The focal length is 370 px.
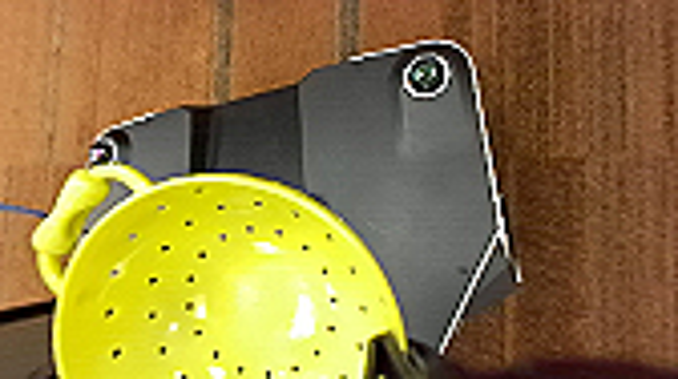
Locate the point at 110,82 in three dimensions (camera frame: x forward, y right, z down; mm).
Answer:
(1014, -632, -298)

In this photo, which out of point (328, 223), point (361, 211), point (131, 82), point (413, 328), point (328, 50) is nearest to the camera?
point (328, 223)

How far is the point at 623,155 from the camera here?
1.989 feet

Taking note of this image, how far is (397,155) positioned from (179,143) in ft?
1.155

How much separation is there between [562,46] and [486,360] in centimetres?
57.8

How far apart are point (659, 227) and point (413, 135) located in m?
0.472

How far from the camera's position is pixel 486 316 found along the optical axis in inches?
25.65

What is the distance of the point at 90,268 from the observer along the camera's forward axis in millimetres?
134

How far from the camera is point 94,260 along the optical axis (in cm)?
13.4

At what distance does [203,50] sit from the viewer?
91.0 cm

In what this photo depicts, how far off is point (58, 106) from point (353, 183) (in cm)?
108.1

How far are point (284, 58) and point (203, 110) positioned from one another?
29.8 cm

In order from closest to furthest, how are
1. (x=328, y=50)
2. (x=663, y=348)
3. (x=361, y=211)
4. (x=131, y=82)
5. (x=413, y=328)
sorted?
(x=413, y=328) < (x=361, y=211) < (x=663, y=348) < (x=328, y=50) < (x=131, y=82)

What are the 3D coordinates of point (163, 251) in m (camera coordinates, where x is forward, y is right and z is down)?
(0.144, -0.069, 0.025)

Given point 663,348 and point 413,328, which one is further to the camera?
point 663,348

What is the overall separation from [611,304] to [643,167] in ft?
0.761

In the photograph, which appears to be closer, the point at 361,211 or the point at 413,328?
the point at 413,328

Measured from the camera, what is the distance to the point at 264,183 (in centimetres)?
13.6

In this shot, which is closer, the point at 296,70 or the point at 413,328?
the point at 413,328

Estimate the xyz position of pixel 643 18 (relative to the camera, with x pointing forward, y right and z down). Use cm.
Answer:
(61.1, 51.3, -28.9)

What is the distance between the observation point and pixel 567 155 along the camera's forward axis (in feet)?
2.074

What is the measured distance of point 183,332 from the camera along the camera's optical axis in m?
0.146

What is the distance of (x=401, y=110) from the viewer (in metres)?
0.454
